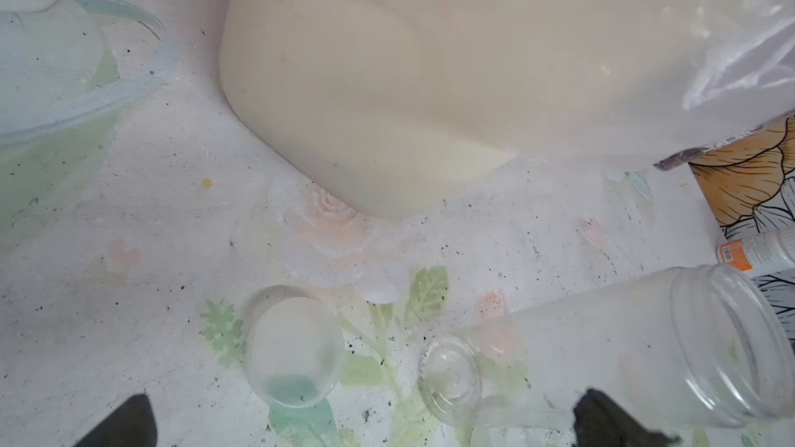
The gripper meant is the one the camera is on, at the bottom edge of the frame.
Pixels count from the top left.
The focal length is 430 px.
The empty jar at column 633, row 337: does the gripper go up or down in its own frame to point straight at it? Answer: Down
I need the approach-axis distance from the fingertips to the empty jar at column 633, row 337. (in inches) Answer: 2.4 inches
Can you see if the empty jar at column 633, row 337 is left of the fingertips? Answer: No
